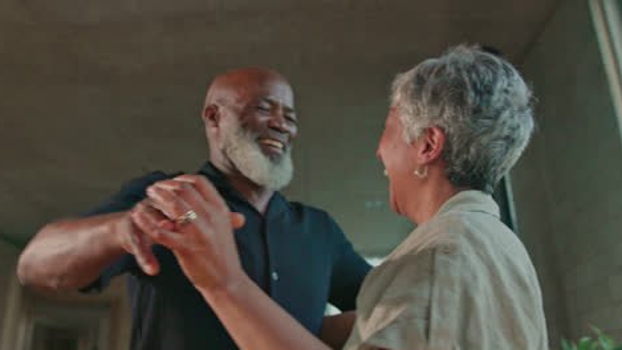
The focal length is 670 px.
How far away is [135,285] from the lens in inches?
51.9

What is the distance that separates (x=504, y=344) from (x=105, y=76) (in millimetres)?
3447

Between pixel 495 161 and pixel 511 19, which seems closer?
pixel 495 161

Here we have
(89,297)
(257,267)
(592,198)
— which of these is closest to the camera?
(257,267)

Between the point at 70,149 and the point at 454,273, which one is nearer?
the point at 454,273

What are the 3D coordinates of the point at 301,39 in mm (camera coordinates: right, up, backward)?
(-49, 716, -3492)

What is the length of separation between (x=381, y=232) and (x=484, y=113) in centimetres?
610

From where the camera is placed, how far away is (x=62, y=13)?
3211mm

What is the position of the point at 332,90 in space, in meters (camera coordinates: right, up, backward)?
(0.13, 0.51, -4.02)

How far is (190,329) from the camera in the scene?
1211mm

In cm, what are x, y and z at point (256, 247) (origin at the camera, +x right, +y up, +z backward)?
(-11, -15, -138)

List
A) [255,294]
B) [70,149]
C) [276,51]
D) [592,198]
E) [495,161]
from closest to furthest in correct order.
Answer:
[255,294]
[495,161]
[592,198]
[276,51]
[70,149]

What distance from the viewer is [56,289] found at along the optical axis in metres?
1.11

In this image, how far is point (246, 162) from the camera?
5.07 ft

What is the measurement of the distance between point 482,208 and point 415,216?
0.14m

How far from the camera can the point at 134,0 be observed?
10.3 ft

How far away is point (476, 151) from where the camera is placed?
0.95 metres

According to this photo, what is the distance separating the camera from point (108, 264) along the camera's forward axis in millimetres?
1017

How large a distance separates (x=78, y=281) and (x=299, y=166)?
163 inches

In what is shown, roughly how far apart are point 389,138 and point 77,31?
108 inches

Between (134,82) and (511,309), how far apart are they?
344cm

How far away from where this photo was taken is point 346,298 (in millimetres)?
1503

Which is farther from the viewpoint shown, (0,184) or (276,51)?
(0,184)
